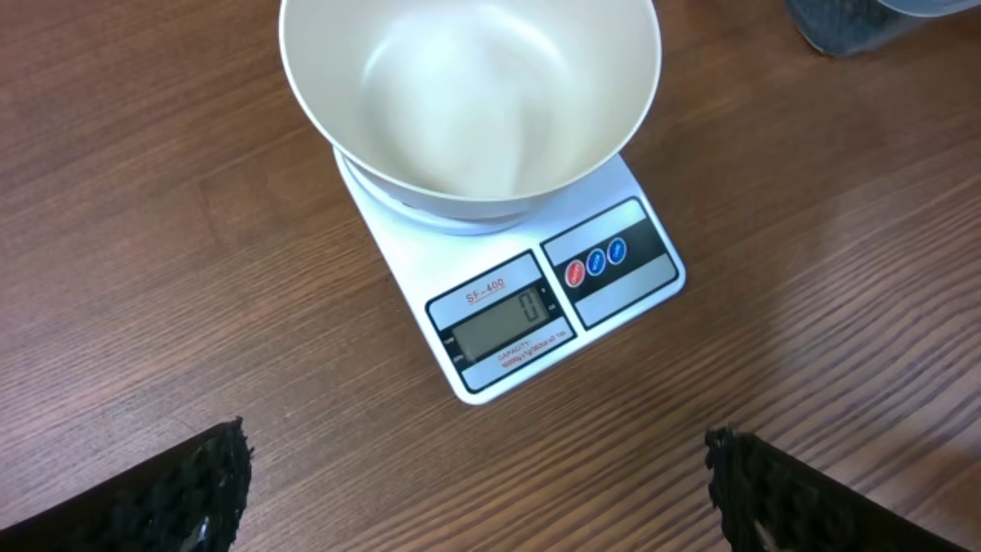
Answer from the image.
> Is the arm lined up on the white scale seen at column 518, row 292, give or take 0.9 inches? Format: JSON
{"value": false}
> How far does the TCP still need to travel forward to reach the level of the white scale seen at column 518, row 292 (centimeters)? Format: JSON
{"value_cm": 17.2}
